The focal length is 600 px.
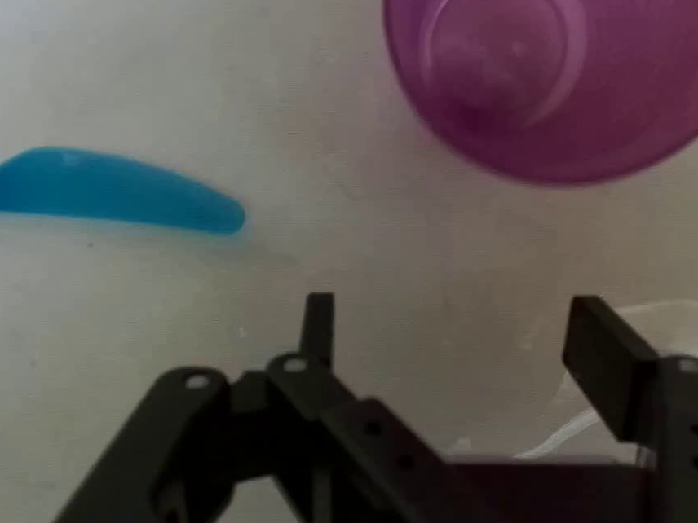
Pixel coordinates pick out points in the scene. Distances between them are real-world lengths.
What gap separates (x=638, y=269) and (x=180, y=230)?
154 millimetres

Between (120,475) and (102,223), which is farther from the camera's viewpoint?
(102,223)

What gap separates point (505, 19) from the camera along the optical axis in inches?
8.18

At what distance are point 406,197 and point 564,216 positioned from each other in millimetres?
55

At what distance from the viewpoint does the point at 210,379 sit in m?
0.114

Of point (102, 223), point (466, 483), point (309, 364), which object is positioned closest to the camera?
point (466, 483)

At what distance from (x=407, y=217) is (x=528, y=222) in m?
0.042

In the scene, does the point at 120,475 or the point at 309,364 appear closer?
the point at 120,475

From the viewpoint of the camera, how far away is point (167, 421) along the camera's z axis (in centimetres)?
10.1

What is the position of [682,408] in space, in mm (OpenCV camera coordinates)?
(55, 25, 101)

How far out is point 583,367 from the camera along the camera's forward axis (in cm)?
15.5

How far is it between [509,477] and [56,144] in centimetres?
17.2

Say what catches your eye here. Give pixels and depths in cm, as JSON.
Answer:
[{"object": "purple cup", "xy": [579, 81], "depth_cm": 20.5}]

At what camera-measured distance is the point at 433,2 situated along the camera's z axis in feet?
0.675

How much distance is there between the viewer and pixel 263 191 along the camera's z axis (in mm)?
198

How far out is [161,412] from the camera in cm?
10.4

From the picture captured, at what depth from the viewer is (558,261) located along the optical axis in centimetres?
20.3

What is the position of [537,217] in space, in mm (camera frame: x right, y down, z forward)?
(64, -15, 204)
